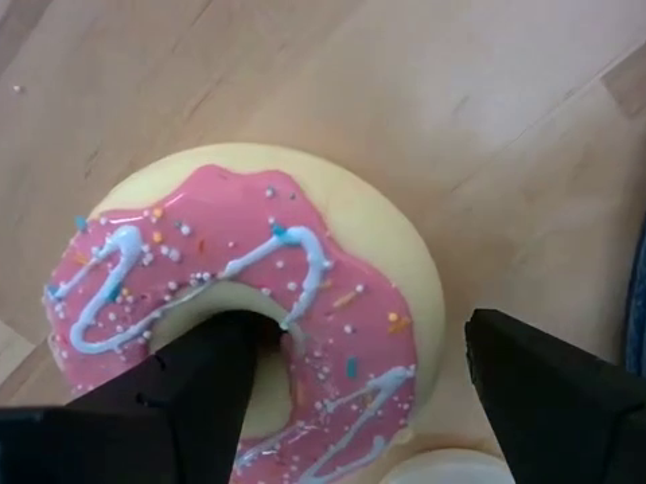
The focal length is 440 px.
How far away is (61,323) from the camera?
0.08 metres

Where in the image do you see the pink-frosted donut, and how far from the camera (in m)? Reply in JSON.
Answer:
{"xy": [281, 291], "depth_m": 0.076}

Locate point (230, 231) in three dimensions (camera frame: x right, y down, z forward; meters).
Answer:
(-0.015, -0.002, 0.073)

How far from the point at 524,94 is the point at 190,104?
2.75 inches

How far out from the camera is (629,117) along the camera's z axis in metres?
0.09

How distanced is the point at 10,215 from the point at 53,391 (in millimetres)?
56

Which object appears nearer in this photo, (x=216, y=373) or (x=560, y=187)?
(x=216, y=373)

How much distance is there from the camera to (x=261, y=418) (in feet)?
0.30

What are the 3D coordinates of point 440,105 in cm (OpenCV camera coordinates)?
(2.5, -2.9, 9.1)

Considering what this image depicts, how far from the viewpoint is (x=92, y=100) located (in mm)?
94

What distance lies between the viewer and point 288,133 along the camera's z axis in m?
0.10

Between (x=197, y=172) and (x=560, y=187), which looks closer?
(x=197, y=172)

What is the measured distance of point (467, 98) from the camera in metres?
0.09

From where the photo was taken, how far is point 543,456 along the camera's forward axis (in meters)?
0.07

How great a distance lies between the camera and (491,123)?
92 millimetres

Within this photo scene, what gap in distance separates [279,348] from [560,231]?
70 mm

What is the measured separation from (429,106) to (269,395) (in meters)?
0.07
